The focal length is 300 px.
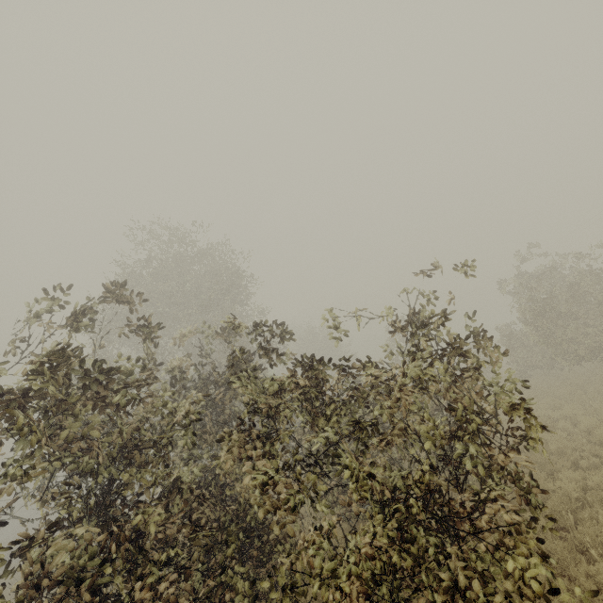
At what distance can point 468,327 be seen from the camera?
5.07 metres

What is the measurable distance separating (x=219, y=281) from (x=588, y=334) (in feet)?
63.0

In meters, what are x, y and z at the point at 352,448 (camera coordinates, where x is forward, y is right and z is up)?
(9.67, 1.65, -4.70)

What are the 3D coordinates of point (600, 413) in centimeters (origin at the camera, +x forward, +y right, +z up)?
(1117, 1108, -414)

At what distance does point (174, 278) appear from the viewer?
18.4m

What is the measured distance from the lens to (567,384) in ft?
49.3

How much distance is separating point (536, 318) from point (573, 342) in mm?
3238

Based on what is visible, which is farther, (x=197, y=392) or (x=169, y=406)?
(x=197, y=392)

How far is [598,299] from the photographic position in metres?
14.6

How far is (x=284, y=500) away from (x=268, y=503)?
20 cm

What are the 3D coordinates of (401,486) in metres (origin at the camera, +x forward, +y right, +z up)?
(4.34, 1.44, -2.66)

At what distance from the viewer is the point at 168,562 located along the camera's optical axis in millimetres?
4422

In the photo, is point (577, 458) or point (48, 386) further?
point (577, 458)

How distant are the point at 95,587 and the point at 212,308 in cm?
1419

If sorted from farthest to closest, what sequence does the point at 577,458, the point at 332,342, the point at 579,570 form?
the point at 332,342 → the point at 577,458 → the point at 579,570

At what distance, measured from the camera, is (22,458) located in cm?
405

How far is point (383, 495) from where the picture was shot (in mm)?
4801

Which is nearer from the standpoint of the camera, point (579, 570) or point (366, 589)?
point (366, 589)

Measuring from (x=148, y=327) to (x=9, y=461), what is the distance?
2.56m

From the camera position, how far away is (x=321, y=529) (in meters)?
4.21

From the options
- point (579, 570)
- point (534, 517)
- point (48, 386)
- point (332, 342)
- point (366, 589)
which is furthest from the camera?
point (332, 342)

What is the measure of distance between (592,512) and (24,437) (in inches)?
410

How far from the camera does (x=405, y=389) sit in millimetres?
3982
